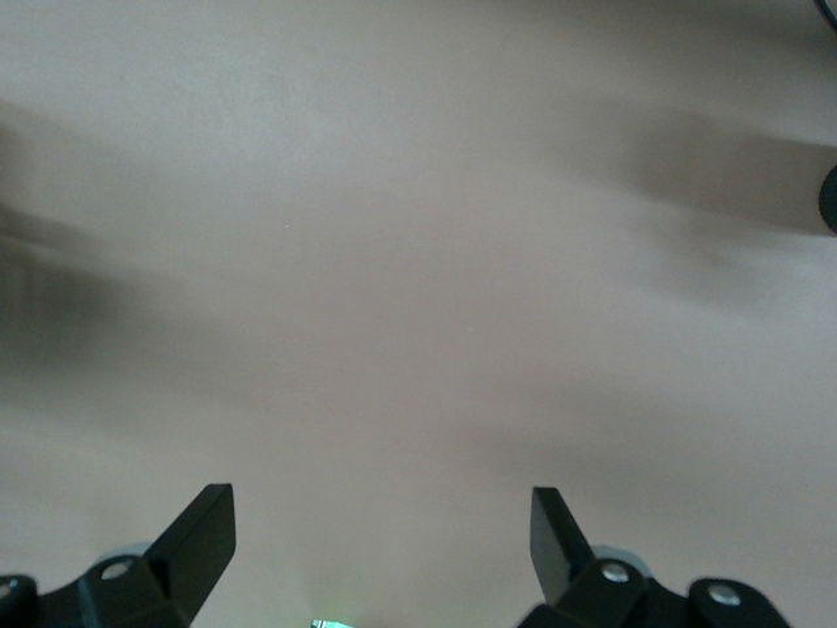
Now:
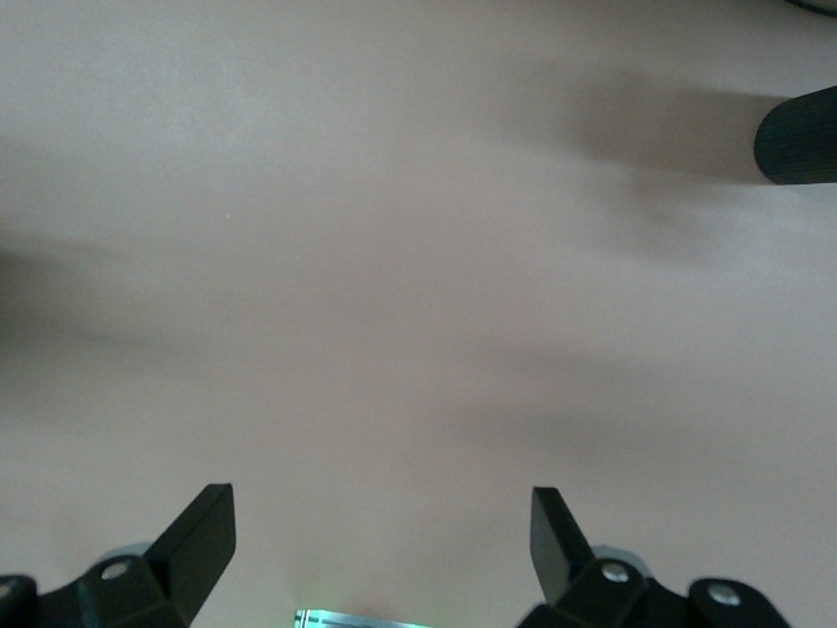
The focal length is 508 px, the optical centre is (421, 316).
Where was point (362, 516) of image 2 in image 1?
[388, 533]
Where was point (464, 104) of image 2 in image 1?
[527, 135]
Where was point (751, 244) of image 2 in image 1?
[810, 295]
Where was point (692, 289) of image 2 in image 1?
[744, 337]
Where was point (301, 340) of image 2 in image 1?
[345, 353]
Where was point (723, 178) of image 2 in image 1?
[785, 227]
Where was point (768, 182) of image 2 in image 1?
[832, 234]
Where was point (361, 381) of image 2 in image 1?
[400, 398]
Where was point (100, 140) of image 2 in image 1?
[176, 146]
